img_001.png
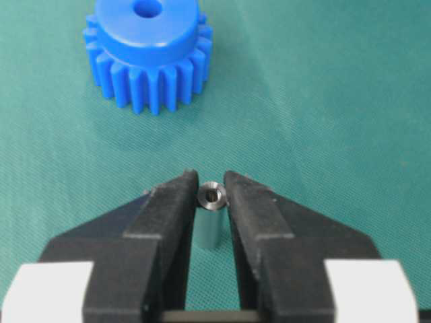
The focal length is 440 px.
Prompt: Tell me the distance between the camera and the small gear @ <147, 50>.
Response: about 0.198 metres

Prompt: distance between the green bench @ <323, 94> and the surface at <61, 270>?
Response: about 0.201 metres

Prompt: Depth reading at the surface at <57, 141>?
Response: about 0.218 metres

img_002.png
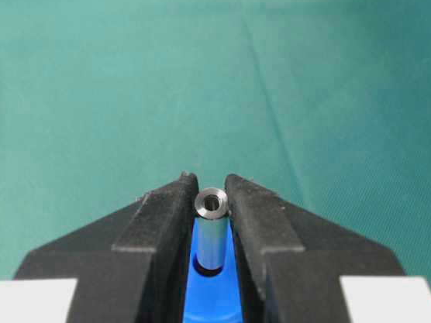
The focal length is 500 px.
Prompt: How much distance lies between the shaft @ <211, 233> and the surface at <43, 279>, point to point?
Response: about 0.070 metres

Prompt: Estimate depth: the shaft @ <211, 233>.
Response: about 0.144 metres

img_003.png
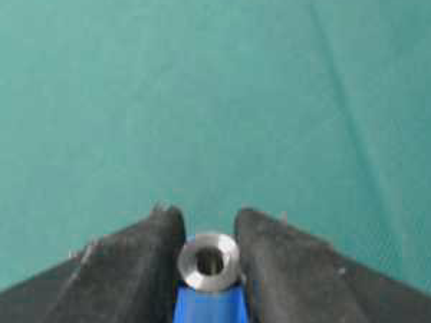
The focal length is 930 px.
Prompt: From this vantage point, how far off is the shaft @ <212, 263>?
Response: about 0.142 metres

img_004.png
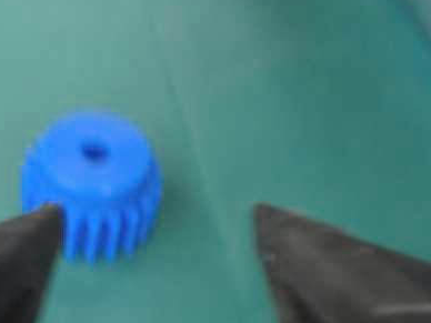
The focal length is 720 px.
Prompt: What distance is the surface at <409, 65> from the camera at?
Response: about 0.479 metres

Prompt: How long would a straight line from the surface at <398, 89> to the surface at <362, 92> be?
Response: about 0.025 metres

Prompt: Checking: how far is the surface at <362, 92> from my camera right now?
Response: about 0.451 metres

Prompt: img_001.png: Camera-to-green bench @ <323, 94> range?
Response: about 0.246 metres

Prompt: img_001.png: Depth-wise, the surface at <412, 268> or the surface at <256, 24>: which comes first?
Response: the surface at <412, 268>

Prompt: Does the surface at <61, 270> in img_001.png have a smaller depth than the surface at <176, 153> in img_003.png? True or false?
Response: true

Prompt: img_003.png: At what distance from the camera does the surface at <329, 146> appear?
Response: about 0.269 metres

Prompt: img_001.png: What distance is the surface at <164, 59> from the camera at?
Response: about 0.205 metres

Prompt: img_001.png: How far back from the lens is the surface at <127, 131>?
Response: about 0.225 metres

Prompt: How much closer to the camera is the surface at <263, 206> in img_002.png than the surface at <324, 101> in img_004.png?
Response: 0.321 metres

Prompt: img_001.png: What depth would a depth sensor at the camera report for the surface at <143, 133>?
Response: about 0.225 metres

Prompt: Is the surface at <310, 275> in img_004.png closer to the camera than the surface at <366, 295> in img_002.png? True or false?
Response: false

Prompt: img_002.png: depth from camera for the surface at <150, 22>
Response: about 0.334 metres

